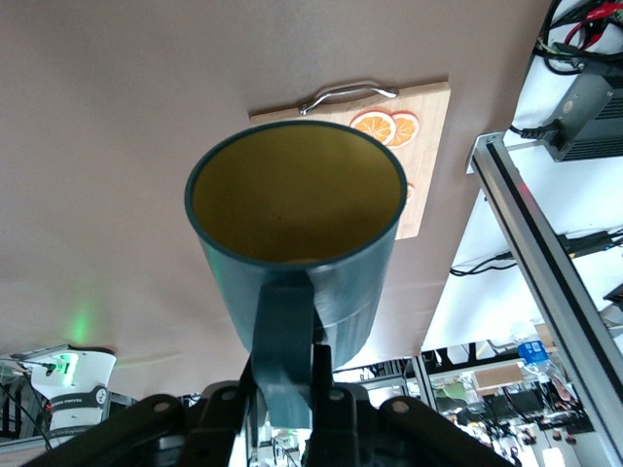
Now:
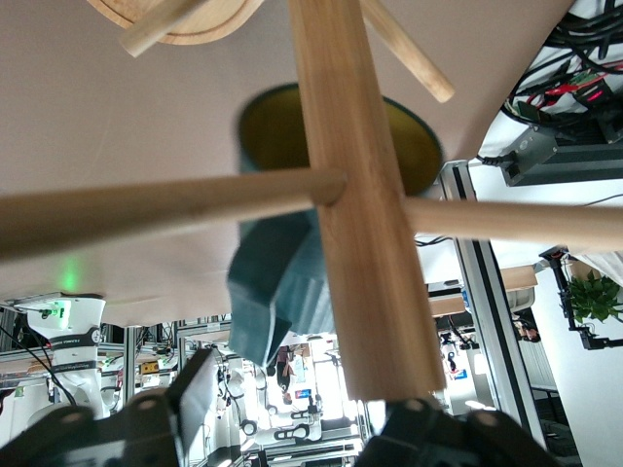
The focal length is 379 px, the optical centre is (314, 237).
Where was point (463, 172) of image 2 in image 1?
[501, 151]
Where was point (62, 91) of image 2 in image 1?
[34, 23]
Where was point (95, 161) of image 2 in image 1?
[83, 134]
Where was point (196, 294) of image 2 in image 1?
[214, 351]
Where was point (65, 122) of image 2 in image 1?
[43, 72]
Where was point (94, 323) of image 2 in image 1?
[101, 381]
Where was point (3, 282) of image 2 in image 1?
[6, 327]
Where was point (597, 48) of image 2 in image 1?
out of view
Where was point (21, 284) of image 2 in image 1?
[25, 330]
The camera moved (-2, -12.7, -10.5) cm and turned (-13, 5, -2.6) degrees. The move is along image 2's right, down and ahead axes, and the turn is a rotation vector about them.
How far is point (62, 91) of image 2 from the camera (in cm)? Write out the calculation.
In image 1: (34, 23)
Lens distortion: small
Without the rotation = (34, 23) rotated by (13, -5, 2.6) degrees = (-69, -154)
Parallax in y = -154 - 91 = -245 px
Pixels from centre = -154 - 237 = -391 px
Depth = (focal length * move down - pixels from centre * move ahead) / parallax = (379 * (-12.7) - (-391) * (-10.5)) / (-245) = (-4813.3 - 4105.5) / (-245) = -8918.8 / (-245) = 36.4 cm
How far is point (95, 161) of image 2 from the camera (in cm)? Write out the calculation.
In image 1: (83, 134)
Lens distortion: small
Without the rotation = (83, 134) rotated by (13, -5, 2.6) degrees = (15, 10)
Parallax in y = 10 - 161 = -151 px
Pixels from centre = 10 - 237 = -227 px
Depth = (focal length * move down - pixels from centre * move ahead) / parallax = (379 * (-12.7) - (-227) * (-10.5)) / (-151) = (-4813.3 - 2383.5) / (-151) = -7196.8 / (-151) = 47.7 cm
